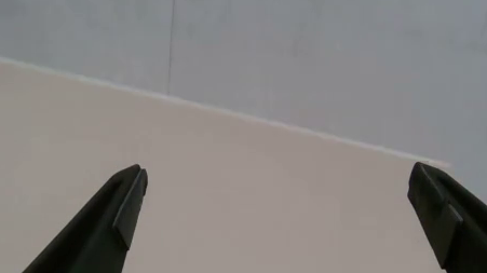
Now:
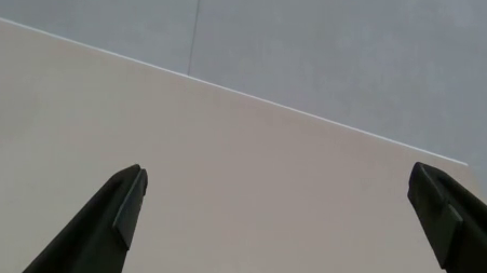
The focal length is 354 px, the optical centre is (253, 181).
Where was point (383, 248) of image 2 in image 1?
[371, 257]
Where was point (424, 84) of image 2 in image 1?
[402, 86]
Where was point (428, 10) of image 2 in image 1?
[398, 15]
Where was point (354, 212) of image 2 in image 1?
[340, 222]
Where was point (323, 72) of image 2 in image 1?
[301, 82]
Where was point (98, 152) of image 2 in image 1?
[81, 185]
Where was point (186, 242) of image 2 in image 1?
[174, 269]
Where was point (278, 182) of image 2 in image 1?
[262, 199]
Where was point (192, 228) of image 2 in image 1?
[179, 254]
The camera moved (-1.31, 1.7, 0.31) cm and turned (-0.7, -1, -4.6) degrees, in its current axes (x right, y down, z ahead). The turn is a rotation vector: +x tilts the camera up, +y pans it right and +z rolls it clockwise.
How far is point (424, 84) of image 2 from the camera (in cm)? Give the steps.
In image 1: (402, 86)
Lens distortion: small
Without the rotation = (402, 86) rotated by (0.7, 1, 4.6) degrees = (417, 93)
Shift in y = 93 - 84 = 9 px, too small to triangulate
Depth by eye ≈ 64.5 cm
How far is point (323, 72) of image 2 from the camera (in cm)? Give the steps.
In image 1: (301, 82)
Lens distortion: small
Without the rotation = (301, 82) rotated by (0.7, 1, 4.6) degrees = (315, 81)
Shift in y = 81 - 72 = 9 px, too small to triangulate
Depth by eye ≈ 63.8 cm
